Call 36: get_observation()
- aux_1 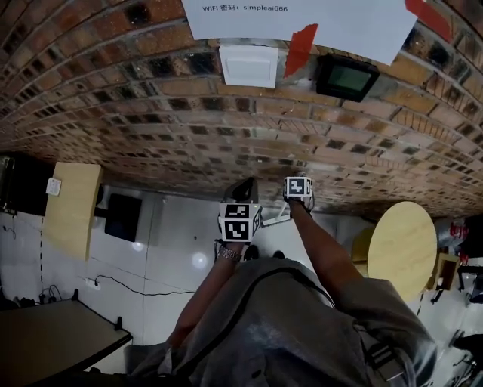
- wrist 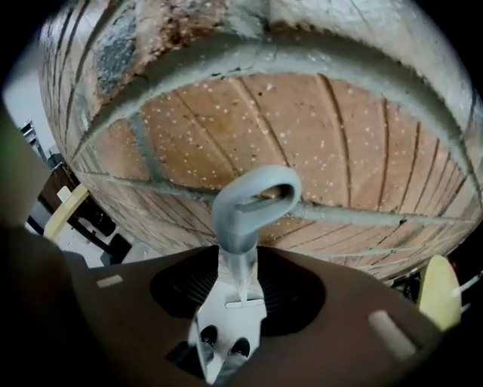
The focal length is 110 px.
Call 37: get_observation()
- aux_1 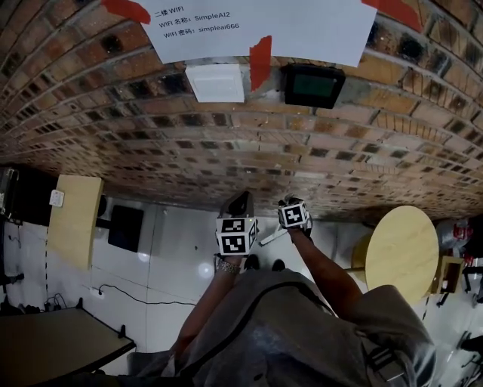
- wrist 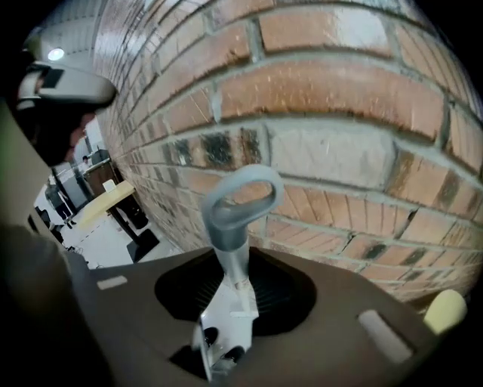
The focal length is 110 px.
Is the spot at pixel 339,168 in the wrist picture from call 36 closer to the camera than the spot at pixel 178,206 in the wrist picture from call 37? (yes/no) Yes
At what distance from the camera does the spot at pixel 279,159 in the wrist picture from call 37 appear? Approximately 112 mm
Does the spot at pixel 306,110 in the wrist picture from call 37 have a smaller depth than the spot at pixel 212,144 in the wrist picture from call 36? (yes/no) No
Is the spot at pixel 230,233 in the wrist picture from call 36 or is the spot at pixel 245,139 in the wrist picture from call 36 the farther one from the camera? The spot at pixel 230,233 in the wrist picture from call 36
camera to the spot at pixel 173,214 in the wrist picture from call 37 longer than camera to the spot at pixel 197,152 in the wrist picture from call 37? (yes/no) Yes
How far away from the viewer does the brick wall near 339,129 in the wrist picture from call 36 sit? Approximately 26 mm
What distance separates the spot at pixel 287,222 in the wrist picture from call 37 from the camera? Approximately 149 mm
